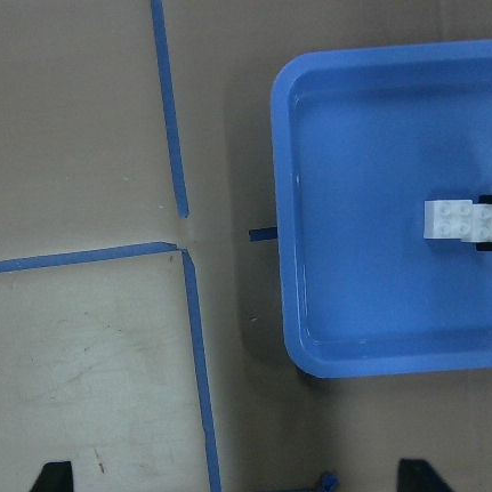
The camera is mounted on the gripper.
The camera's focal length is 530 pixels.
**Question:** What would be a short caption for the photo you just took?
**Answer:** Blue tray on a taped tabletop

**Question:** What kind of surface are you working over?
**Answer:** A scuffed, beige-grey surface with blue tape lines

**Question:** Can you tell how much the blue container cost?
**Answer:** No, I can't tell its price from the photo.

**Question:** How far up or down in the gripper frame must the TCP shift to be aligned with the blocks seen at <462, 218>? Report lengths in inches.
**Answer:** up by 3.0 in

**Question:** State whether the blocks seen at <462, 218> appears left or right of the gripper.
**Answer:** right

